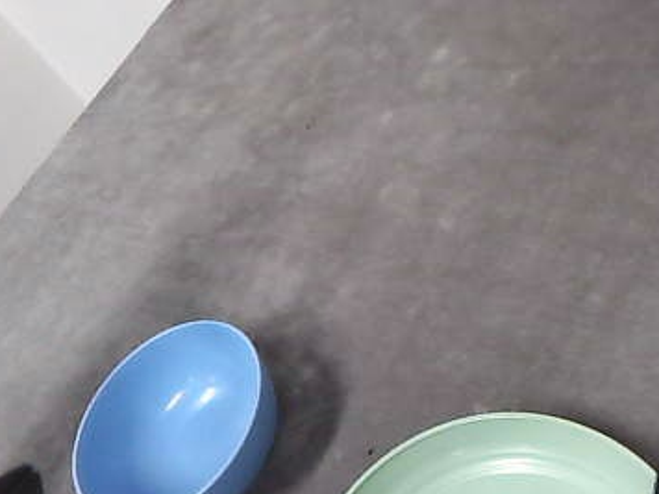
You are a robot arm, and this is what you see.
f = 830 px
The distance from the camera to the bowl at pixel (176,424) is 555 millimeters.
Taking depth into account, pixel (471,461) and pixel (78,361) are 360 millimeters apart.
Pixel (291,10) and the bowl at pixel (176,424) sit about 471 millimeters from each other.
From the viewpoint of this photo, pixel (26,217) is 848 millimeters away.
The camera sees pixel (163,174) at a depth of 779 millimeters.
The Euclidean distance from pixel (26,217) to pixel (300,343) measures 413 millimeters.
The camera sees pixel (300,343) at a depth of 562 millimeters.
